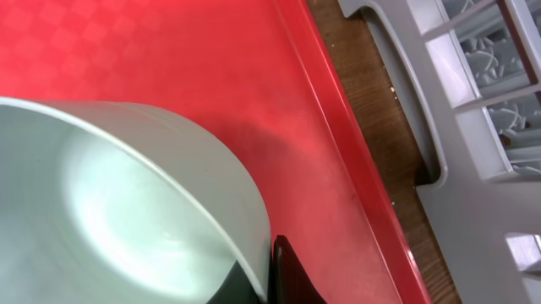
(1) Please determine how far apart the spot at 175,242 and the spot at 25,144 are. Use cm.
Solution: ~6.4 centimetres.
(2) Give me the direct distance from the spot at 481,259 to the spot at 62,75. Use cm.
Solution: ~30.7 centimetres.
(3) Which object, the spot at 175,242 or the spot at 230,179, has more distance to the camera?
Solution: The spot at 175,242.
